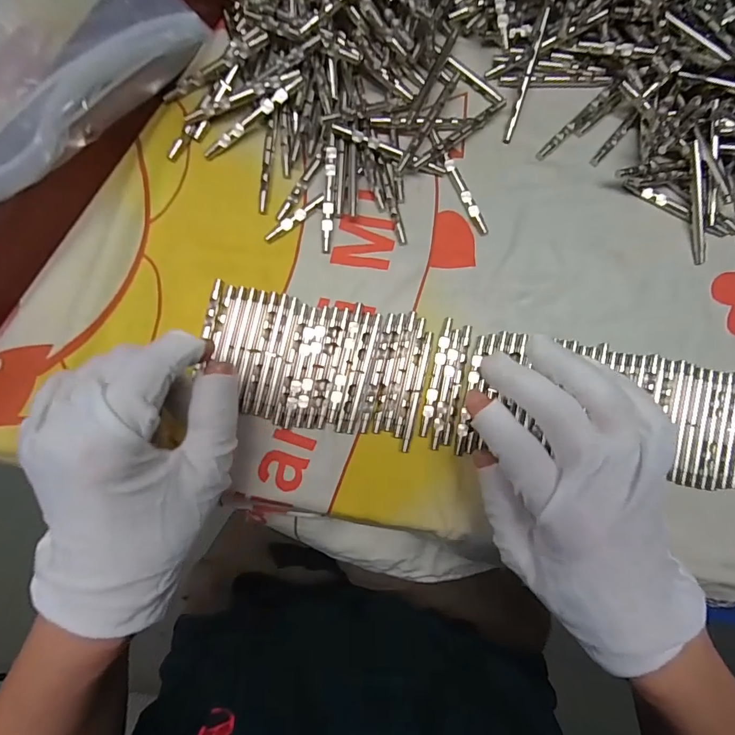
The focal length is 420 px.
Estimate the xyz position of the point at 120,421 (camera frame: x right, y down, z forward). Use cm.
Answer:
(-9.1, 2.0, 16.0)

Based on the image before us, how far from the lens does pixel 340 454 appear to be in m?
0.24

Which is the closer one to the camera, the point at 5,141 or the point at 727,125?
the point at 5,141

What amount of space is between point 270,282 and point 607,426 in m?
0.18

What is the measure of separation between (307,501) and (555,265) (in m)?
0.20

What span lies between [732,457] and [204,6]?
39.4 cm

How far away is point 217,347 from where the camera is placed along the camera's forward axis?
0.24 m

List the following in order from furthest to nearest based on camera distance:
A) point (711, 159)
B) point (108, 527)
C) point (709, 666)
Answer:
point (711, 159)
point (709, 666)
point (108, 527)

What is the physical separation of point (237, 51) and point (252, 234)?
0.10 m

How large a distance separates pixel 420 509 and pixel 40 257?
0.25 meters

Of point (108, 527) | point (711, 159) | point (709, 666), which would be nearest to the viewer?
point (108, 527)

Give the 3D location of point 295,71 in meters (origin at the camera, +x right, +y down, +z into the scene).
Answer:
(-0.040, -0.163, 0.235)

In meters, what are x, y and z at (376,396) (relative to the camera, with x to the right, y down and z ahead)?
(0.005, 0.016, 0.239)

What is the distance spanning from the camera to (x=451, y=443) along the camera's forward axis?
0.24 meters

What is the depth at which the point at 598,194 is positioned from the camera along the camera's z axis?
9.80 inches

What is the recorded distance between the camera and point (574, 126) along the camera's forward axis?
0.25 meters

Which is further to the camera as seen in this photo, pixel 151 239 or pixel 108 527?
pixel 151 239

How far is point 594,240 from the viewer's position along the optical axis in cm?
24.9

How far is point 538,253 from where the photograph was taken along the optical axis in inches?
9.69

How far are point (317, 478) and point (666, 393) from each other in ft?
0.68

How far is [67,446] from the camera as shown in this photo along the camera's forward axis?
156mm

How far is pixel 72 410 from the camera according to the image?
0.538ft

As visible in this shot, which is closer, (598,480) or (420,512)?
(598,480)
